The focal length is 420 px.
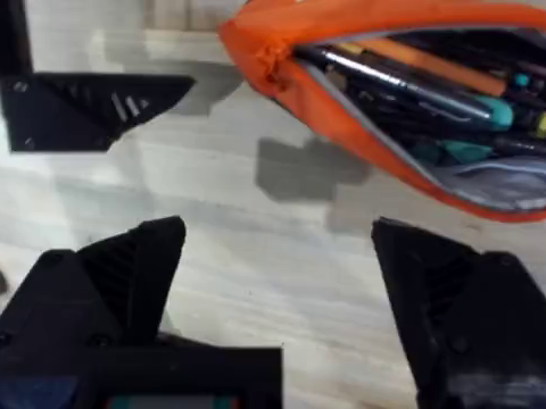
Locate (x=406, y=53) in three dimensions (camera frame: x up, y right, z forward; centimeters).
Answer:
(9.0, 7.9, 24.6)

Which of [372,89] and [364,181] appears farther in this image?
[364,181]

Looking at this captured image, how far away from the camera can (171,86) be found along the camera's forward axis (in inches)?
9.50

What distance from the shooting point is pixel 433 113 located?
0.822 feet

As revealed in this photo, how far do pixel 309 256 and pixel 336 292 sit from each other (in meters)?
0.039

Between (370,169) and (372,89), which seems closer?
(372,89)

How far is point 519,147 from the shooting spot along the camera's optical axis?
0.237 m

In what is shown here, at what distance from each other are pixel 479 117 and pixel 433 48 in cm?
4.9

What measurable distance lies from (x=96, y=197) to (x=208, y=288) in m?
0.139

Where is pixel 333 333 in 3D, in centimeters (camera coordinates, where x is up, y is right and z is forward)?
(-11.3, 5.3, 36.6)

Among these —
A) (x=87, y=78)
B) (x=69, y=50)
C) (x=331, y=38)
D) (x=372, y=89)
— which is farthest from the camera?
(x=69, y=50)

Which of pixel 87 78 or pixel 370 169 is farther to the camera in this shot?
pixel 370 169

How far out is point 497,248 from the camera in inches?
11.77

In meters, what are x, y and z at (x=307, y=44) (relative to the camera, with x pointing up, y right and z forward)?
(0.079, 0.017, 0.203)

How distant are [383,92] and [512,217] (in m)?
0.103

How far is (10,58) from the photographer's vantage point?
21.3cm

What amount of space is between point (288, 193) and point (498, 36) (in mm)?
178

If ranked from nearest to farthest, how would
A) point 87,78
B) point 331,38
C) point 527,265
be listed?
point 331,38, point 87,78, point 527,265

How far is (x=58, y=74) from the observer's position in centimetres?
22.5

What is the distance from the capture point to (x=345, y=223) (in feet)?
1.080

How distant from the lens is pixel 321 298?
1.176 feet

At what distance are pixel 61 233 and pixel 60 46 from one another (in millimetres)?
185

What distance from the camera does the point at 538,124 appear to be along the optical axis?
25.1 centimetres
